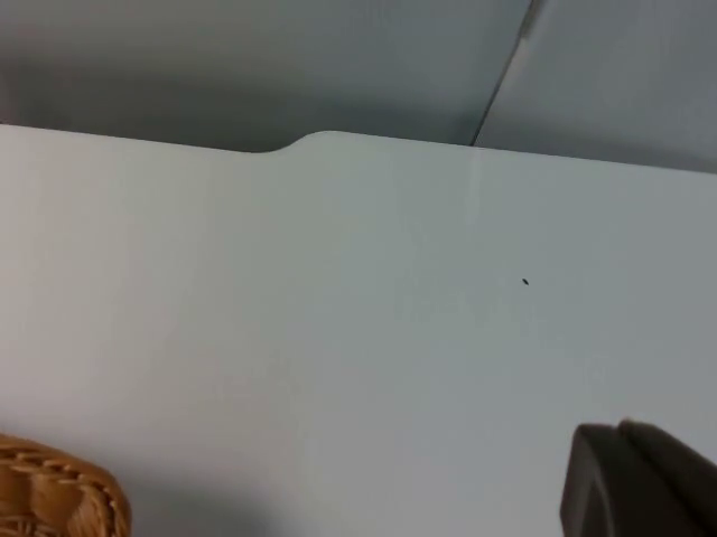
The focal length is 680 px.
the surface at (455,344) depth (from camera): 483 mm
estimated depth of the surface at (482,131): 599 mm
the surface at (248,43) z distance from camera: 525 mm
the surface at (482,322) observed depth: 492 mm
depth to the surface at (312,213): 517 mm
camera depth of the surface at (129,156): 520 mm
the surface at (115,66) camera range: 561 mm
